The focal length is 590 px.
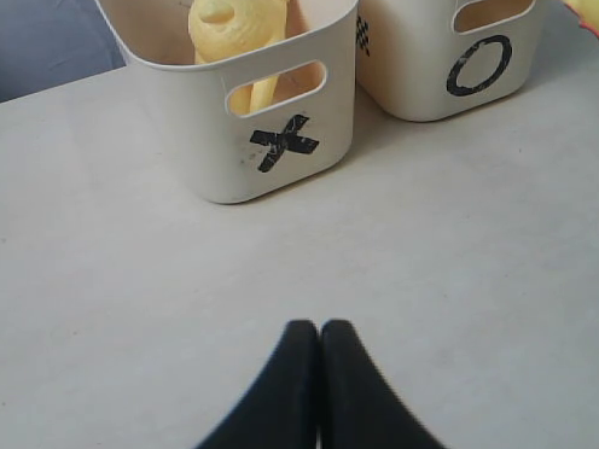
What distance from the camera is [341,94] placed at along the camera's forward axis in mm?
463

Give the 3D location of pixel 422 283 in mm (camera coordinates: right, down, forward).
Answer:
(89, 42, 430)

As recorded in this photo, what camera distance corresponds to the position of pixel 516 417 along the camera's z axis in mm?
360

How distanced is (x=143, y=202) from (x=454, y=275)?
0.875 feet

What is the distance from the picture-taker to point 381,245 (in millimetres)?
457

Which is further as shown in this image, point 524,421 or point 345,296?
point 345,296

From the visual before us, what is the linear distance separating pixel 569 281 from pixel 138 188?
1.169 feet

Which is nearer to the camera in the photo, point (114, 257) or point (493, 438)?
point (493, 438)

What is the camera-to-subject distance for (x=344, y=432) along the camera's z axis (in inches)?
3.08

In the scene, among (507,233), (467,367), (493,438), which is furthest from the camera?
(507,233)

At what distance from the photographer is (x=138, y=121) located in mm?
594

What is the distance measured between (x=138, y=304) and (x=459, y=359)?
0.230 meters

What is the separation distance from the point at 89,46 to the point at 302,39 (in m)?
0.505

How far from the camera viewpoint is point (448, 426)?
0.360 meters

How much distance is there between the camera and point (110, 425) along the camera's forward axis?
38.3 centimetres

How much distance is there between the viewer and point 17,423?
390 mm

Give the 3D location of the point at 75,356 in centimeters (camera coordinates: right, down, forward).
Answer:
(-15.3, 9.0, 41.8)

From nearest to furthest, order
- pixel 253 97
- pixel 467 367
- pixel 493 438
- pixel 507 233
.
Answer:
pixel 493 438, pixel 467 367, pixel 507 233, pixel 253 97

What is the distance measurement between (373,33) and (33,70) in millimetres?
536

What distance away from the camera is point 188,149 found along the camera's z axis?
45.3 cm

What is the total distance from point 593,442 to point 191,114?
0.327 meters

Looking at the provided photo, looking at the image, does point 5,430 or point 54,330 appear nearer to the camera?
point 5,430

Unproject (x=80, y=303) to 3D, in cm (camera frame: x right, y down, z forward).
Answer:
(-16.2, 5.8, 44.9)
